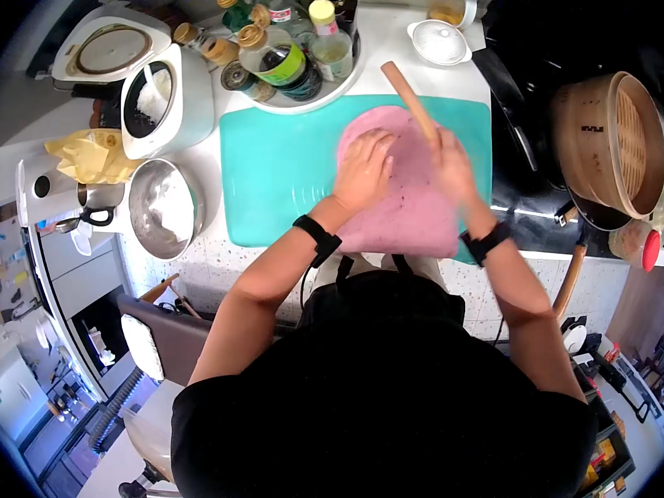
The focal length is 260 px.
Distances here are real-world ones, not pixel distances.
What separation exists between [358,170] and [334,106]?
199 mm

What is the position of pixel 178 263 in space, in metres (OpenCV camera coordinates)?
(-1.141, 0.110, 1.652)

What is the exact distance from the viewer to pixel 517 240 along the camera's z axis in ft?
1.589

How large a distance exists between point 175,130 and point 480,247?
580mm

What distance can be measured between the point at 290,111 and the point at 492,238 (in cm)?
45.3

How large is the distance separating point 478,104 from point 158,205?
0.853m

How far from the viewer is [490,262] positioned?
32.5 cm

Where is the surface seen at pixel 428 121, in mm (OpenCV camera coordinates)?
(159, -213, 365)

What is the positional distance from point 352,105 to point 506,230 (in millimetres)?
372

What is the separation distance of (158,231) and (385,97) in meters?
0.647

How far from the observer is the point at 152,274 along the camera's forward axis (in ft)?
5.834

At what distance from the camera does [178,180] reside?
582mm

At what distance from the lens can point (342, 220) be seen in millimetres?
406

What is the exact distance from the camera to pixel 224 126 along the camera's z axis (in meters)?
0.507

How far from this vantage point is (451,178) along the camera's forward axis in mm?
347

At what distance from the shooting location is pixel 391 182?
499 mm

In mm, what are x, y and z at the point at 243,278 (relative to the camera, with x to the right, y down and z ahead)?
(-122, 41, 337)

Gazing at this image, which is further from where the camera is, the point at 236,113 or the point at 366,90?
the point at 236,113

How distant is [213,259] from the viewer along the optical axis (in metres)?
1.597
